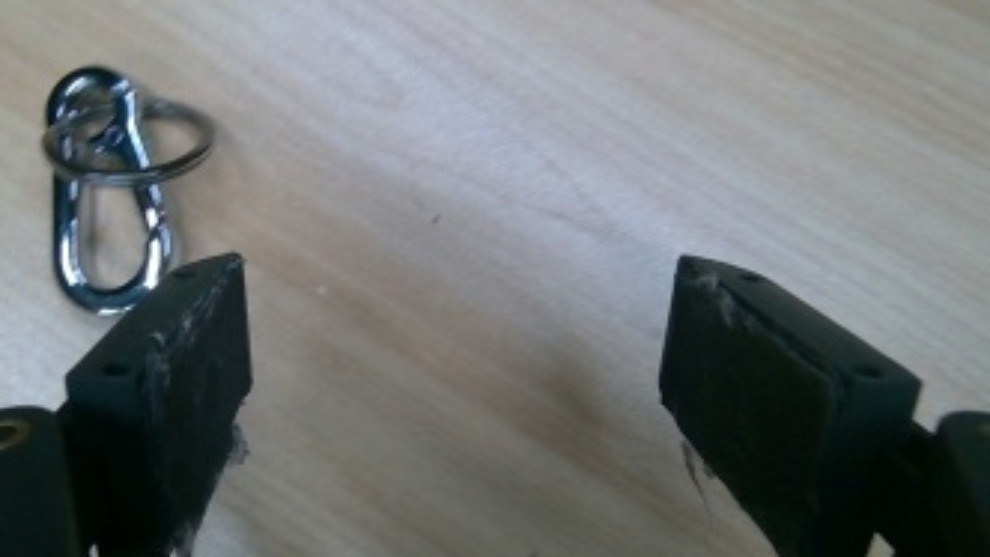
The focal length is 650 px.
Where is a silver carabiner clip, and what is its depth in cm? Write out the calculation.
Pixel: (96, 105)
Edges: (68, 297), (139, 94)
Apparent size = sqrt((139 - 68)^2 + (297 - 94)^2) = 215 px
Actual size ≈ 4.2 cm
Depth = focal length * actual size / apparent size = 650 * 4.2 / 215 = 12.7 cm
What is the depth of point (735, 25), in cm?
13.5
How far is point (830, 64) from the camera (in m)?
0.13
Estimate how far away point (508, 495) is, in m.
0.12
